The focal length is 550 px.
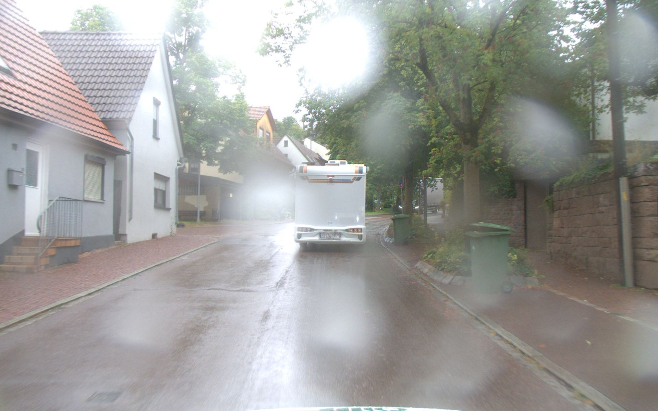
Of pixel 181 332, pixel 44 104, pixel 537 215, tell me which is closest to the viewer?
pixel 181 332

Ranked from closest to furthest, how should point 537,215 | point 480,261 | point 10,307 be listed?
point 10,307, point 480,261, point 537,215

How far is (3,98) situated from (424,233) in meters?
14.4

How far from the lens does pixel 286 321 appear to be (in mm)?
7185

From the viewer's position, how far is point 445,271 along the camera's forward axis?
11005 millimetres

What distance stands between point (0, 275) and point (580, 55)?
11191mm

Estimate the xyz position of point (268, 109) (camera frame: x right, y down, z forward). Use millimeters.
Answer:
(-5650, -7660, 47702)

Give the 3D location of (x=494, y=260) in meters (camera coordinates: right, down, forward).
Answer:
(2.70, 0.94, 9.33)

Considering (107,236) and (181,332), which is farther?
(107,236)

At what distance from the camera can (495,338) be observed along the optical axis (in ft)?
21.1

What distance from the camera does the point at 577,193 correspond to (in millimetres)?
12841

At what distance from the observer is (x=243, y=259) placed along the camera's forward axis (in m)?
14.6

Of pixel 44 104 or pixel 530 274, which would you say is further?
pixel 44 104

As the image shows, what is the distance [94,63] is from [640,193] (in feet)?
55.4

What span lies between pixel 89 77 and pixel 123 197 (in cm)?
432

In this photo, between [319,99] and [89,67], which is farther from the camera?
[319,99]

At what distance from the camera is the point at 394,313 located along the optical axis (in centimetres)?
774

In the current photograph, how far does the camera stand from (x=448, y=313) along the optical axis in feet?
25.9

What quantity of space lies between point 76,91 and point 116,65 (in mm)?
2696

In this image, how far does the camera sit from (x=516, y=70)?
1148 centimetres

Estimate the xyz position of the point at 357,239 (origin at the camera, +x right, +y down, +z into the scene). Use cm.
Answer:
(71, 109, 1683)

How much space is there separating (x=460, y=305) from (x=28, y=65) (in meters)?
12.4

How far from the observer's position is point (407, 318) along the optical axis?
7489 mm
